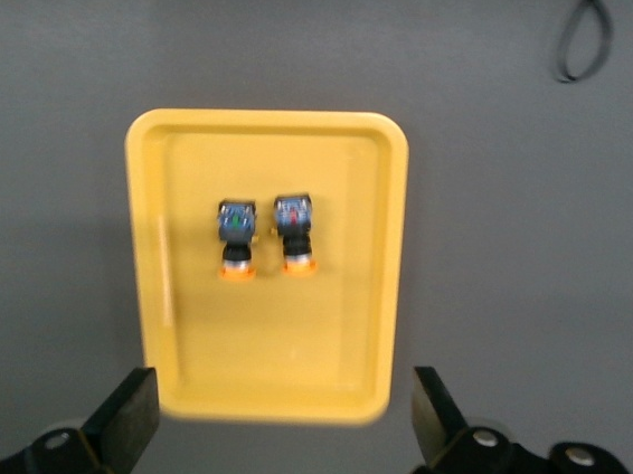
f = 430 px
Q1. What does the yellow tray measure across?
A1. 0.265 m

